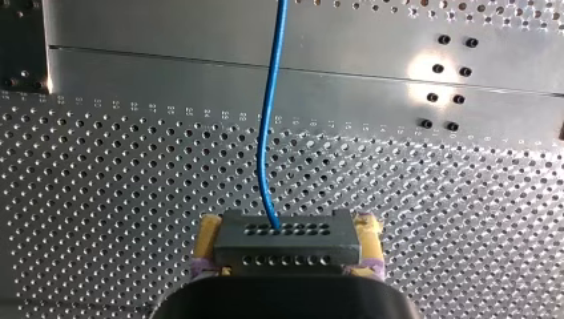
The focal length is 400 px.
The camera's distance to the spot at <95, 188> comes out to 469 millimeters.
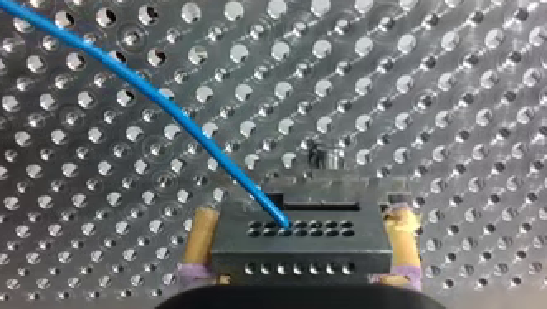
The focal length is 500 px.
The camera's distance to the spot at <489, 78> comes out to 241 millimeters.
